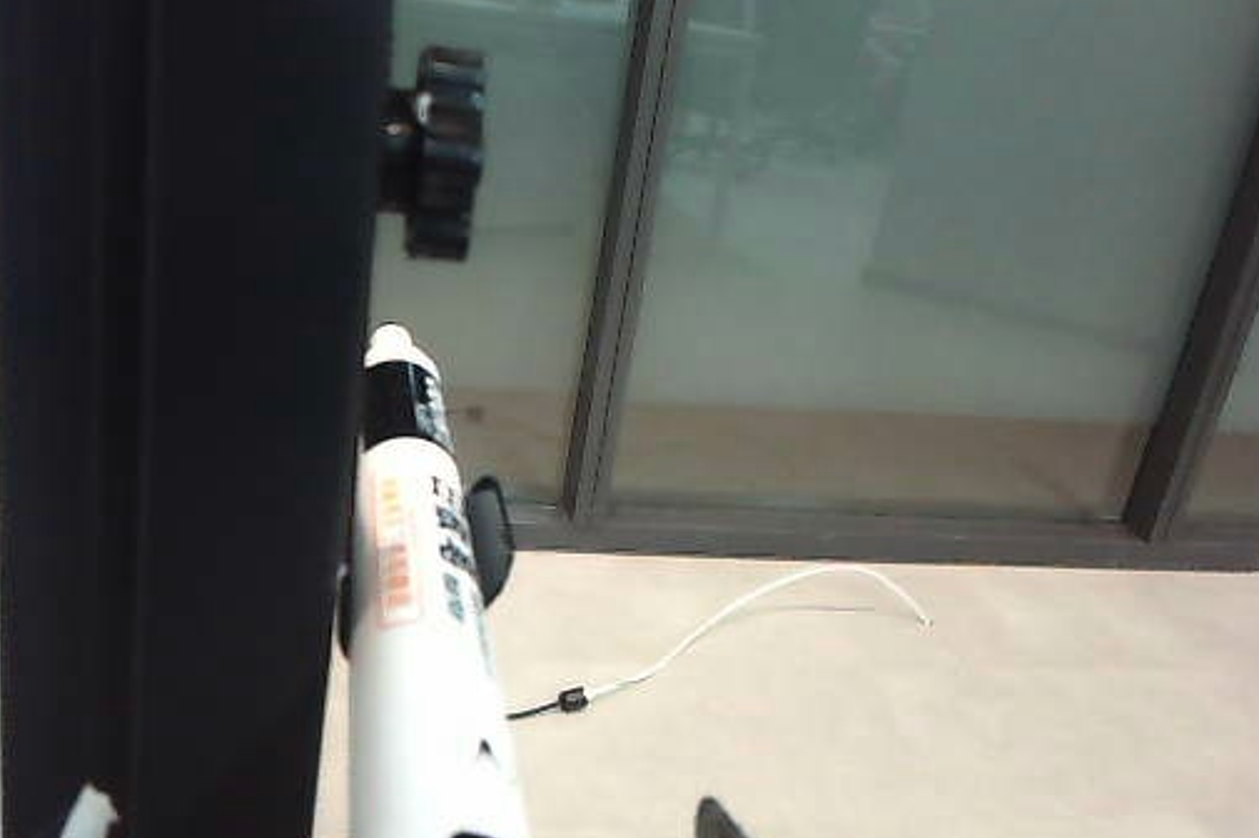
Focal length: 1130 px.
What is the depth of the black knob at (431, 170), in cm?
11.2
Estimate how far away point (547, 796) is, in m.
1.35
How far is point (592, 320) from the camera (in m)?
1.72
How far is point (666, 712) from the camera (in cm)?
150.3
